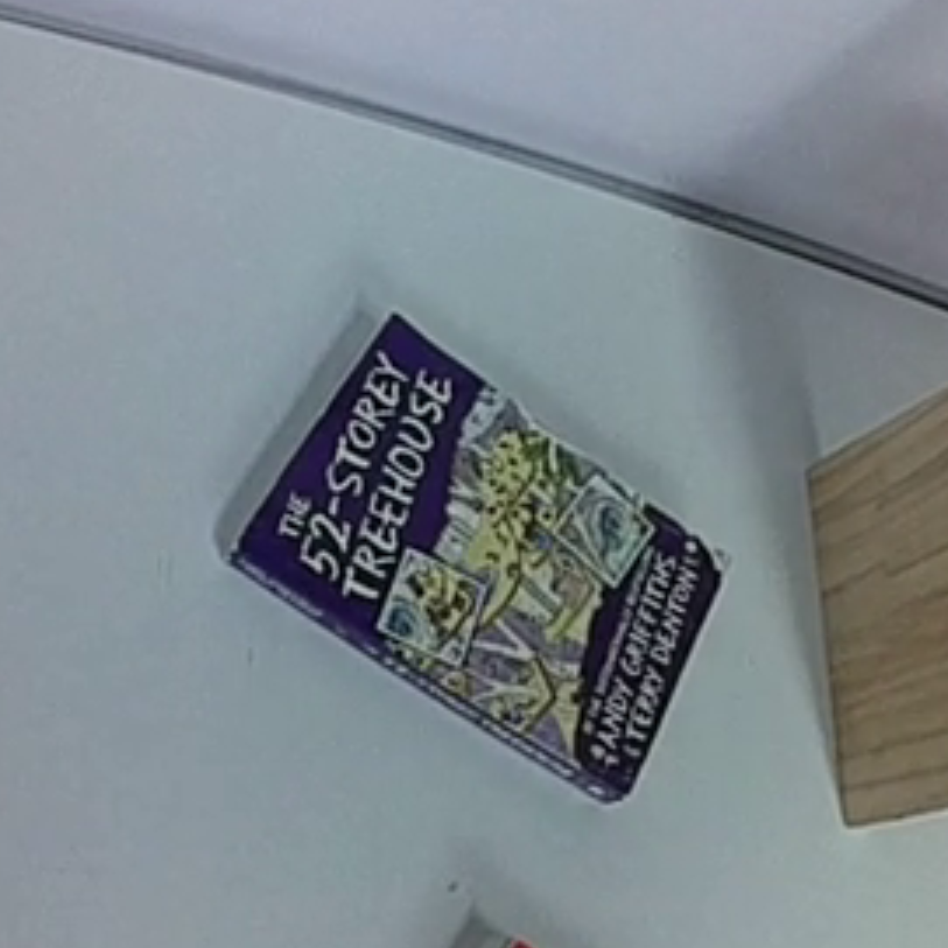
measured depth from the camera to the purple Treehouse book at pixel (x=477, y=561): 49.8 cm
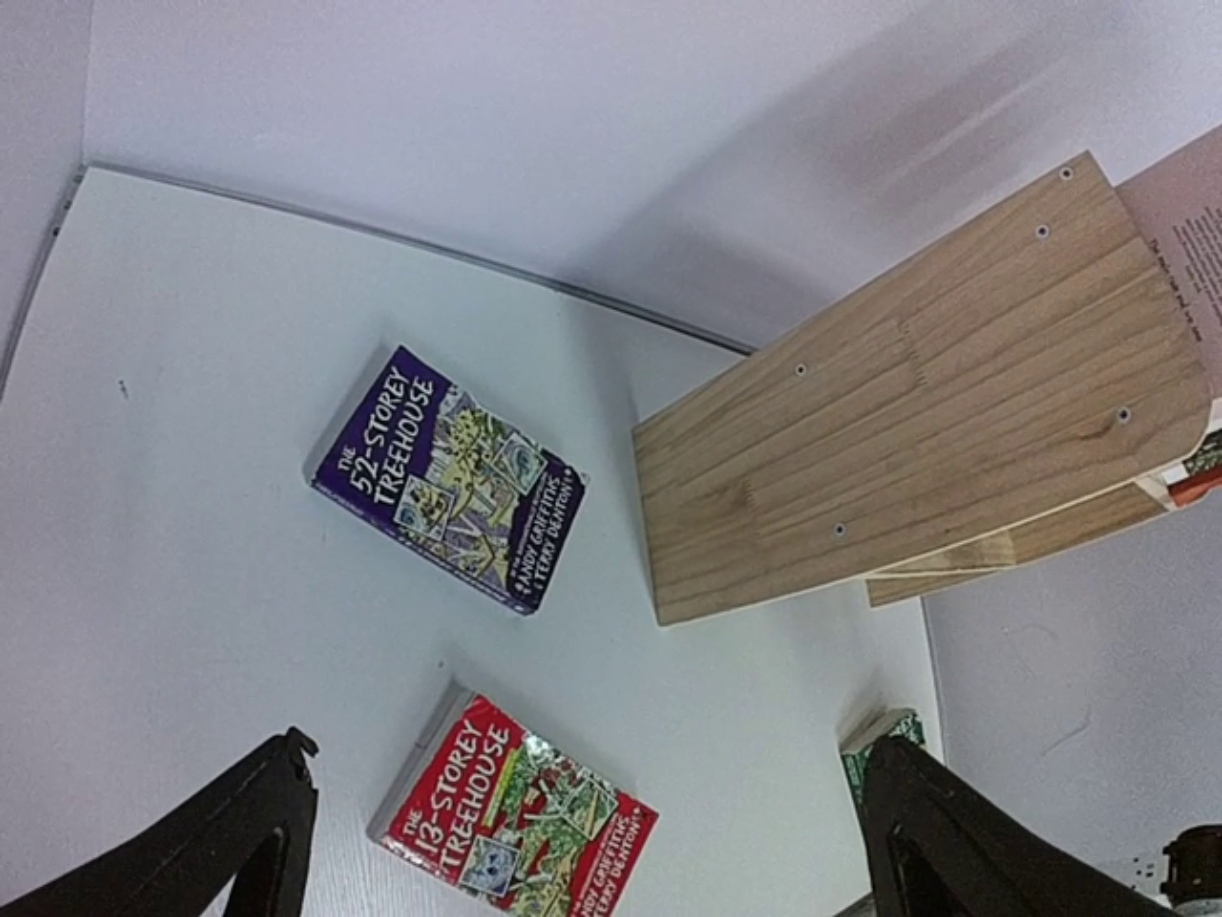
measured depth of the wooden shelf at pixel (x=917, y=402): 40.7 cm
